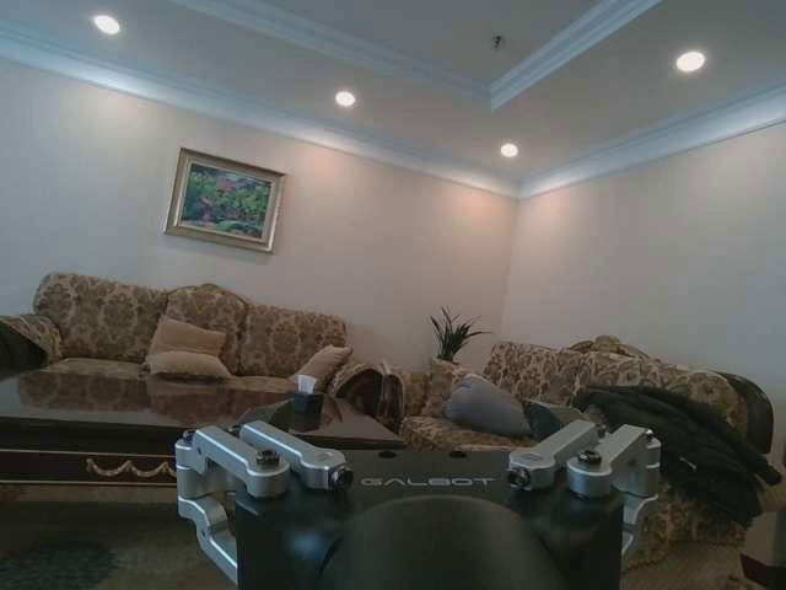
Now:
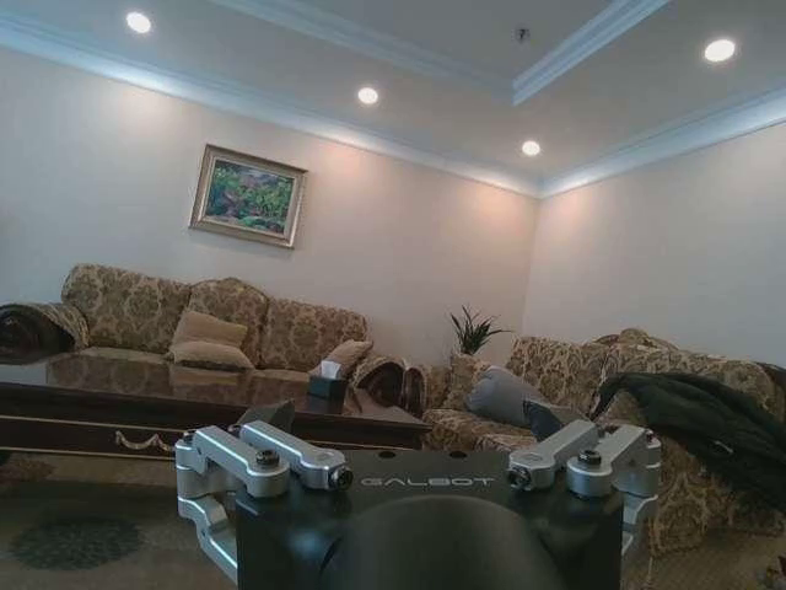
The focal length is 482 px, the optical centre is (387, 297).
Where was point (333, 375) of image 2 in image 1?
[310, 389]
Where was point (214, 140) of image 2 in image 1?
[189, 144]
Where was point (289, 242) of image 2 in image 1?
[267, 247]
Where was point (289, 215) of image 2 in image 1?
[267, 219]
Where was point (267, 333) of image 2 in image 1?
[245, 340]
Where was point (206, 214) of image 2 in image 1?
[182, 219]
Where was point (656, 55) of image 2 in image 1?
[629, 65]
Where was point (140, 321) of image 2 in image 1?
[116, 330]
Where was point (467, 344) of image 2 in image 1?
[447, 346]
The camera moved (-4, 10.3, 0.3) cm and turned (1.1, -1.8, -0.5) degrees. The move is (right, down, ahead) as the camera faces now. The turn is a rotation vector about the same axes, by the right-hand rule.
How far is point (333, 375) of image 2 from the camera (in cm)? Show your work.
Same point in image 1: (310, 389)
Lens distortion: small
Corrected for the turn = (310, 389) rotated by (-1.1, 1.8, 0.5) degrees = (324, 398)
Disparity in y = 398 - 375 = 23 px
Pixels from centre = 398 - 297 = 101 px
Depth = (focal length * move down - pixels from centre * move ahead) / disparity = (482 * 10.3 - 101 * 0.3) / 23 = (4964.6 - 30.3) / 23 = 4934.3 / 23 = 214.5 cm
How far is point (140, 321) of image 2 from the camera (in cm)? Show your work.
Same point in image 1: (116, 330)
Lens distortion: small
Corrected for the turn = (116, 330) rotated by (-1.1, 1.8, 0.5) degrees = (135, 336)
Disparity in y = 336 - 321 = 15 px
Pixels from centre = 336 - 297 = 39 px
Depth = (focal length * move down - pixels from centre * move ahead) / disparity = (482 * 10.3 - 39 * 0.3) / 15 = (4964.6 - 11.7) / 15 = 4952.9 / 15 = 330.2 cm
